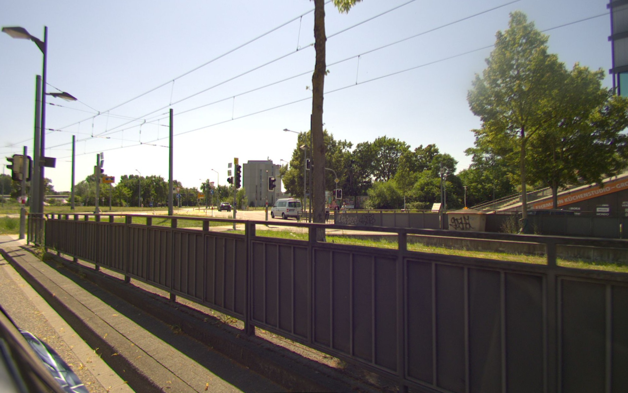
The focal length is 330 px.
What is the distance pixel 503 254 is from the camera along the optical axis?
9541 mm

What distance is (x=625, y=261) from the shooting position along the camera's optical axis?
26.1 ft

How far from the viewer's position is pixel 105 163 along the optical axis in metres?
14.3

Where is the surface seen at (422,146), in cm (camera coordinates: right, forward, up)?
(2614, 7504, 1095)

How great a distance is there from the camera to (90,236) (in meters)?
5.89

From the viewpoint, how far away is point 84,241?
6.08 metres

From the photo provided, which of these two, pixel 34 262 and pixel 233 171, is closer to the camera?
pixel 34 262

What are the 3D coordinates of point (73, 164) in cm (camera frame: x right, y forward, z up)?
(-2707, 3747, 341)

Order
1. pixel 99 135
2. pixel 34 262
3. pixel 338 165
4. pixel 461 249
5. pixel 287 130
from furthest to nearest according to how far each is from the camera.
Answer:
pixel 338 165 > pixel 287 130 > pixel 99 135 > pixel 461 249 > pixel 34 262

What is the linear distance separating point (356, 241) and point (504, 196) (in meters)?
54.6

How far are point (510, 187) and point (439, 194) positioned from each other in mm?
11567

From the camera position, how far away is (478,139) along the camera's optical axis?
6522 centimetres

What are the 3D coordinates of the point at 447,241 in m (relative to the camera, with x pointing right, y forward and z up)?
(4.59, 10.78, -1.47)

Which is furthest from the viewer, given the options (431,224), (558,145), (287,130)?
(287,130)

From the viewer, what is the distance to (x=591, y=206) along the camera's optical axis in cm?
2965

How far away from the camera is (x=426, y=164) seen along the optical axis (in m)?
72.9

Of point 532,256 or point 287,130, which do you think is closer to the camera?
point 532,256

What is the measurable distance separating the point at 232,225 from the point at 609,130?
18.6 metres

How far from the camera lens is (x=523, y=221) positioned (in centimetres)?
1201

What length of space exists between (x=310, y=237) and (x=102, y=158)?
9.51 metres

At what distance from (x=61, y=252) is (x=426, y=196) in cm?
6545

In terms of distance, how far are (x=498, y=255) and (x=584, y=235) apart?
8.70m
